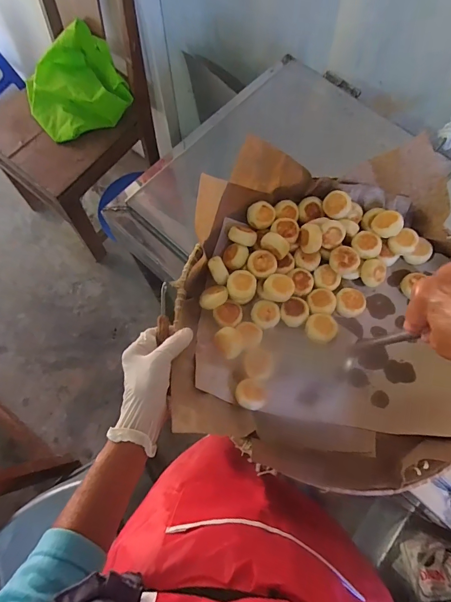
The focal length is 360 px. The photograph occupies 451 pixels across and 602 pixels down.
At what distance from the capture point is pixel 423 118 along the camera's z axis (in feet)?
2.52

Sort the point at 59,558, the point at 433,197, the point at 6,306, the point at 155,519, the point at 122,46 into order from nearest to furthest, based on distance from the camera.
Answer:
the point at 59,558
the point at 155,519
the point at 433,197
the point at 122,46
the point at 6,306

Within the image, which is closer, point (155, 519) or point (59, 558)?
point (59, 558)

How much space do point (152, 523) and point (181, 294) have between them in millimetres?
293

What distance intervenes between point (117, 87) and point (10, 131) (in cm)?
44.2

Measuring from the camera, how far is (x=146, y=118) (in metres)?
1.14

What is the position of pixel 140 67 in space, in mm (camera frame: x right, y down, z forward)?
(-238, -655, 1000)

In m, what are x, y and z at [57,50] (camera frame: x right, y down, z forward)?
(-0.480, -0.719, 1.020)

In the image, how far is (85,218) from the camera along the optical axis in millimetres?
1207

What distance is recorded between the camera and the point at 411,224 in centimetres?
53.7

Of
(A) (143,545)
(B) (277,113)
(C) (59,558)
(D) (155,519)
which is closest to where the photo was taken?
(C) (59,558)

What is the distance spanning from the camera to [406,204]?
20.71 inches

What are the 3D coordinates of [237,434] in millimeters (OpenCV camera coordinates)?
(15, 161, 431)

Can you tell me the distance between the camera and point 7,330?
131.1 centimetres

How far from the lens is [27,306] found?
4.401 feet

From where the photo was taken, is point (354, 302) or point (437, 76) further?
point (437, 76)

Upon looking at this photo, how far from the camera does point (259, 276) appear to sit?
19.54 inches

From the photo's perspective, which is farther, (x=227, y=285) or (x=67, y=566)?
(x=227, y=285)

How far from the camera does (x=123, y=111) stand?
1077mm

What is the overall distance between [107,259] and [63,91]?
0.56 metres

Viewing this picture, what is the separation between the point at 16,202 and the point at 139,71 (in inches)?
30.93

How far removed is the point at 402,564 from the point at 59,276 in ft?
4.40

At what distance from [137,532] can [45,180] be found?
94.1 centimetres
